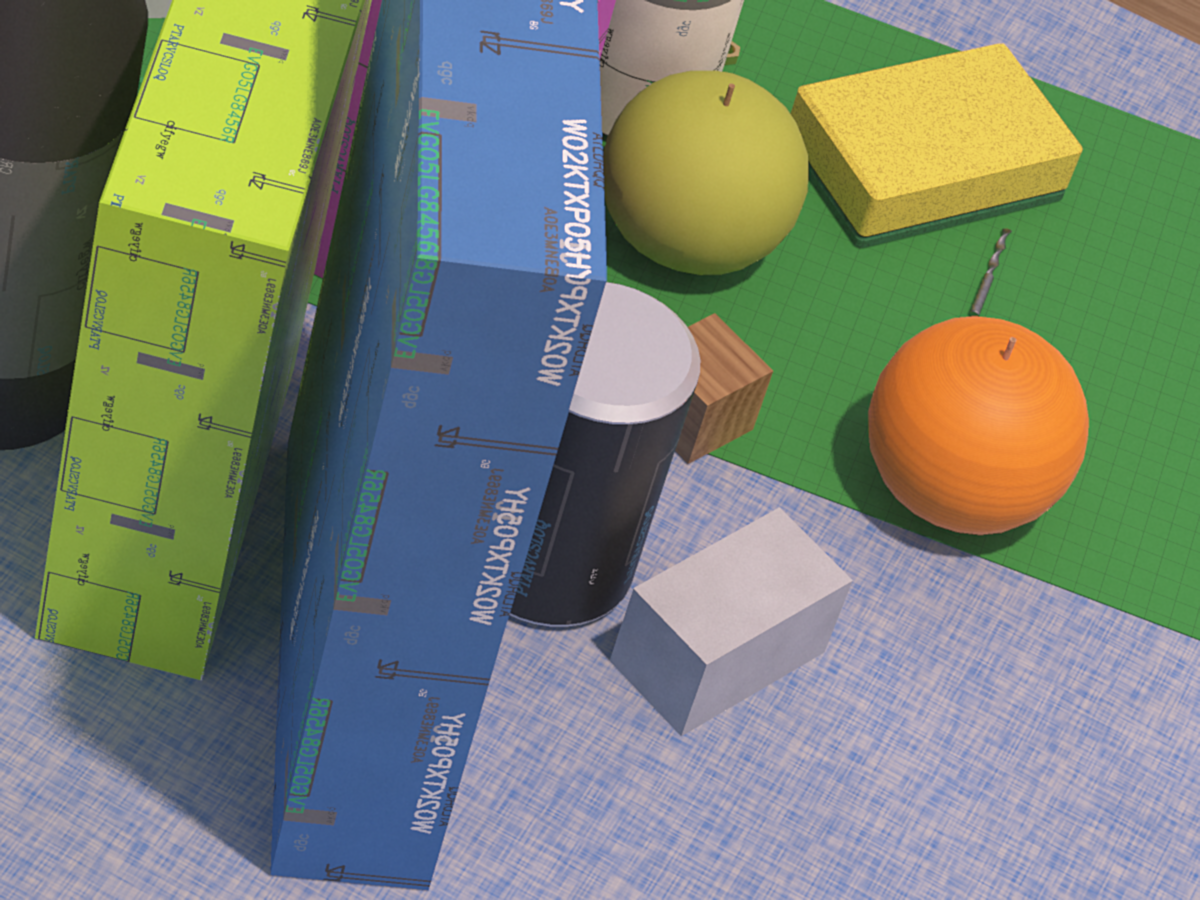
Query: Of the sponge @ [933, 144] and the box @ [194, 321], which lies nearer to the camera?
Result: The box.
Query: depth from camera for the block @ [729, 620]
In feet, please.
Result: Approx. 4.6 feet.
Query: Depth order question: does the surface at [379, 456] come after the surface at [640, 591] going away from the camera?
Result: No.
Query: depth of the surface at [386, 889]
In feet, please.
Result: Approx. 4.4 feet.
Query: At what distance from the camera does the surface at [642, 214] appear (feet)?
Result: Approx. 5.0 feet.
